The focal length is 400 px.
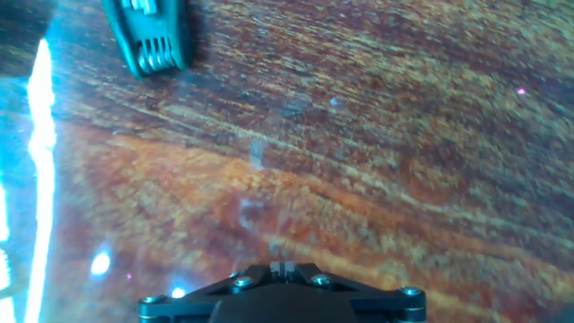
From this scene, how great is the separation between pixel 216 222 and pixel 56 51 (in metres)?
0.16

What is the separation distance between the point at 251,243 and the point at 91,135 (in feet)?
0.44

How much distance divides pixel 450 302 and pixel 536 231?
7.6 centimetres

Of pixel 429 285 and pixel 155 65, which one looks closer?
pixel 155 65

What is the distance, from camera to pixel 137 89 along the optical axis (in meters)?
0.27

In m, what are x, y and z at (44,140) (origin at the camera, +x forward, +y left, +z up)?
(0.281, 0.170, 0.012)

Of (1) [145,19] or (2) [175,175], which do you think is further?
(2) [175,175]

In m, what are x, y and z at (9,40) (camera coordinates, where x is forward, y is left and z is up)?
(0.269, 0.186, 0.077)

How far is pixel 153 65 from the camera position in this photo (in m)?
0.25

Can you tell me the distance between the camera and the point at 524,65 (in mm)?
255

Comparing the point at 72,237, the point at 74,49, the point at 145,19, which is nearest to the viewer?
the point at 145,19

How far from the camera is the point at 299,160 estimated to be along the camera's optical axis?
0.903 ft

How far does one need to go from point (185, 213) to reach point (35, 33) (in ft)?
0.51

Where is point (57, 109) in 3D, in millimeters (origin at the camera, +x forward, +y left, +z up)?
(277, 158, 32)

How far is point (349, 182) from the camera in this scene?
0.28 meters

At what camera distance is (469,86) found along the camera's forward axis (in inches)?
10.23

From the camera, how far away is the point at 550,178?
268 millimetres

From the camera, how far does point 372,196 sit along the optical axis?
0.909ft

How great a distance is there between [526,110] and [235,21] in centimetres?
19.4

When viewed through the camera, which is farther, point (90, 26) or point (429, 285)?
point (429, 285)

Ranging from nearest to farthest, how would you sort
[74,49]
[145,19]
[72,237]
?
[145,19] → [74,49] → [72,237]

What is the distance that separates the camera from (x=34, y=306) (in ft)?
1.01

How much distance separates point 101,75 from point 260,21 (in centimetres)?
11.2
